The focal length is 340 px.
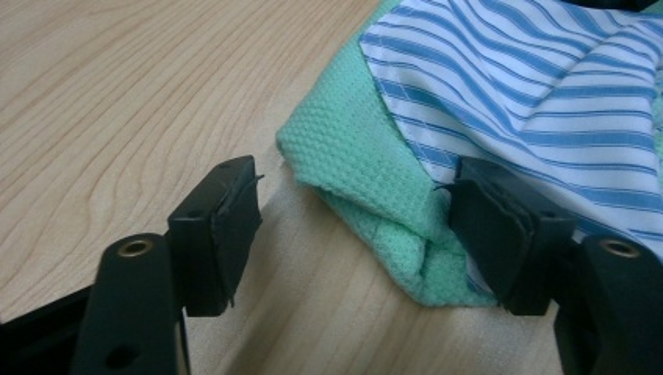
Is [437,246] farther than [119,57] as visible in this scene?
No

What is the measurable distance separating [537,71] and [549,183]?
2.18 inches

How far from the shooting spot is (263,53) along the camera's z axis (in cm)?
13.9

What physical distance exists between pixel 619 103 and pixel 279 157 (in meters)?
0.109

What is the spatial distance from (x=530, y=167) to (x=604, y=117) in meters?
0.034

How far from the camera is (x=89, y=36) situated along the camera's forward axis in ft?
0.464

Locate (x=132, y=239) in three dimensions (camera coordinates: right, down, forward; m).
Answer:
(-0.040, 0.010, 0.067)

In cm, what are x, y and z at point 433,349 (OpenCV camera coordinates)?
(2.8, 4.3, 9.1)

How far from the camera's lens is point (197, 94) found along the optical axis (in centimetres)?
12.9

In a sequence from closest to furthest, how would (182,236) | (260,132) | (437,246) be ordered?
(182,236), (437,246), (260,132)

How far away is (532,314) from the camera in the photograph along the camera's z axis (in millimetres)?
71

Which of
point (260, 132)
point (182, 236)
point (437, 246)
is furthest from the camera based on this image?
point (260, 132)

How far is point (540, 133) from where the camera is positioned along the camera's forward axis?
10.5cm

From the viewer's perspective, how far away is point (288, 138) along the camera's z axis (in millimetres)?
96

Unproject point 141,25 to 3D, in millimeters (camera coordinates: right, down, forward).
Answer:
(-82, -70, 145)

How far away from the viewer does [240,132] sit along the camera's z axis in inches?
4.78

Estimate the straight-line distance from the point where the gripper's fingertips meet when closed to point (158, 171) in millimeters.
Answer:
68

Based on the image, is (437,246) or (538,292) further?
(437,246)

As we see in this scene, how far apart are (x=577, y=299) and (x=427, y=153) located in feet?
0.164

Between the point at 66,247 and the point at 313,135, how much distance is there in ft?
0.269

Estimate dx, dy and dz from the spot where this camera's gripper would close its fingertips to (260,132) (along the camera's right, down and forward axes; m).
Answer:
(-0.035, -0.022, 0.010)

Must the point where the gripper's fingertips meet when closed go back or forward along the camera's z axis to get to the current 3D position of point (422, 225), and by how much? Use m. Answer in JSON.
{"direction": "back", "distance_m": 0.024}

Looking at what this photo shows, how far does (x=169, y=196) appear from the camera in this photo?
0.110 metres

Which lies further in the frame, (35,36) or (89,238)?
(35,36)

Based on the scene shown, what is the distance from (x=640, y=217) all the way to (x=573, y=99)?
0.042 metres

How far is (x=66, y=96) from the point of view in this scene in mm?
127

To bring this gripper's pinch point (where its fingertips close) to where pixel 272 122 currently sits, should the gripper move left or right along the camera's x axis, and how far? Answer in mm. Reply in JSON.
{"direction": "left", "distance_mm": 31}
